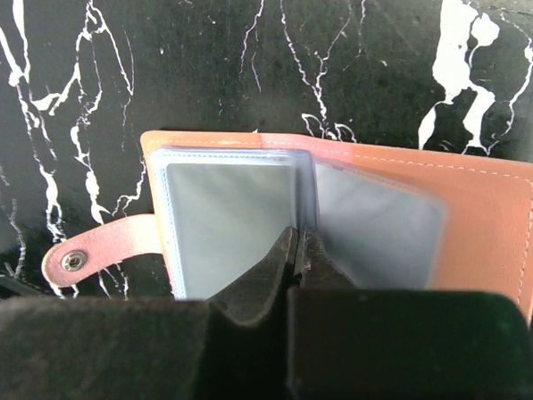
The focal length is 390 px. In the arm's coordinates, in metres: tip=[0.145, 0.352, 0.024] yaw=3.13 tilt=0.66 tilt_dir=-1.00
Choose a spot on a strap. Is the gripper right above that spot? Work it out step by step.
Strap: pixel (127, 238)
Where the gripper would land: (308, 225)
Error right in the picture ≈ -0.092 m
Error up in the picture ≈ -0.018 m
Picture right, in the arm's axes = (cos(yaw), sin(yaw)) = (cos(3.13), sin(3.13)) = (-1.000, 0.012)
Picture up, in the arm's axes = (-sin(yaw), cos(yaw)) = (-0.012, -1.000)
Move = error right × picture right + error up × picture up = -0.092 × (-1.000, 0.012) + (-0.018) × (-0.012, -1.000) = (0.092, 0.017) m
Goal = tip + move = (0.145, 0.352) + (0.092, 0.017) = (0.237, 0.369) m
Length of the move = √(0.092² + 0.017²) = 0.094 m
Lined up (within 0.02 m)? 0.094 ≥ 0.02, so no
